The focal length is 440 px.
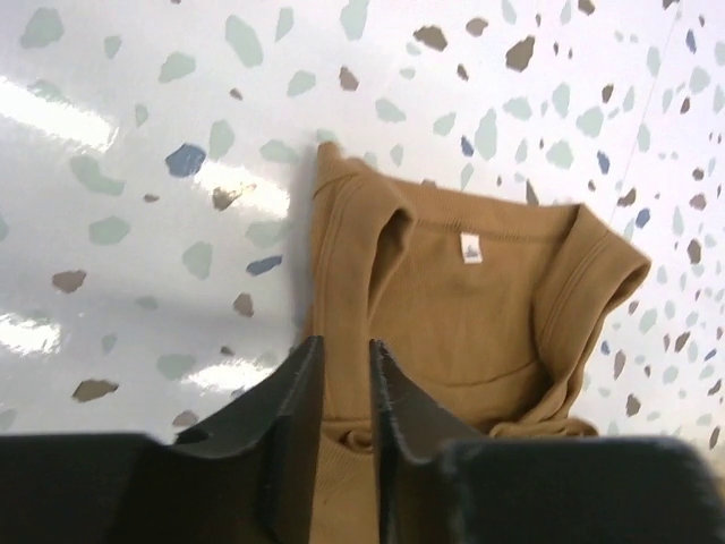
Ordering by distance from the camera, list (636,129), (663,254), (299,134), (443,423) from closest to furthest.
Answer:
(443,423) → (299,134) → (636,129) → (663,254)

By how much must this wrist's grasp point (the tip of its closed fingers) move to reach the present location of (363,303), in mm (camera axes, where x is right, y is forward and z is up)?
(5, 34, 13)

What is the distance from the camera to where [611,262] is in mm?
243

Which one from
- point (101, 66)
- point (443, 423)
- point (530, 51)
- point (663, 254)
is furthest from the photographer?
point (663, 254)

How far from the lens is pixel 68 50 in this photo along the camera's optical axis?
158 mm

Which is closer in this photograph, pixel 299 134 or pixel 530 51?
pixel 299 134

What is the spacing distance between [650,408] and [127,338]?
36.2cm

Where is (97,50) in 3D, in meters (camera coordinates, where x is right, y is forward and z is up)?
(-0.101, 0.161, 0.083)

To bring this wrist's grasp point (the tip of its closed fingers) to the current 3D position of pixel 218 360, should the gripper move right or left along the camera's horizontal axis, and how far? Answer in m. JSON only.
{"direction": "left", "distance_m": 0.059}

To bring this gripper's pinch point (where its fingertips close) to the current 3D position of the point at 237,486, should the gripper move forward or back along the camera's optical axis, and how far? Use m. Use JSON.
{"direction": "back", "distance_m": 0.101}

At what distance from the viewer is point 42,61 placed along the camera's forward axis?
0.509ft

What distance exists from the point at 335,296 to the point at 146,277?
7.7 centimetres

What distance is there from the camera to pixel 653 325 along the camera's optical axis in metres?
0.326

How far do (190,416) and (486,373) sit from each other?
159mm

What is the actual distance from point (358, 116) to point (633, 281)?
17.7cm

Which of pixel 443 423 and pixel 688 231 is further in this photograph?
pixel 688 231

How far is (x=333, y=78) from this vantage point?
200 mm

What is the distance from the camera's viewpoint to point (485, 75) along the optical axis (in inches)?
9.25

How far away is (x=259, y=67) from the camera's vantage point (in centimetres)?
18.6

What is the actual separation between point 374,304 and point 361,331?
0.013 m

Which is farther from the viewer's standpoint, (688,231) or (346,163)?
(688,231)

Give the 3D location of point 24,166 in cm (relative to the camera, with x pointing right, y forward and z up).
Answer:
(-12.4, 15.6, 3.9)

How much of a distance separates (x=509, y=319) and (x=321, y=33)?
0.179 metres

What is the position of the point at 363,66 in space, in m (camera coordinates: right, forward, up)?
(-0.003, 0.205, 0.098)

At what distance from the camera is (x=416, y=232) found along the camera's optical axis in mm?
222

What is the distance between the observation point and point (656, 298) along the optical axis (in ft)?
1.060

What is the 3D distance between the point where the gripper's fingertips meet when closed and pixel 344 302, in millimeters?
38
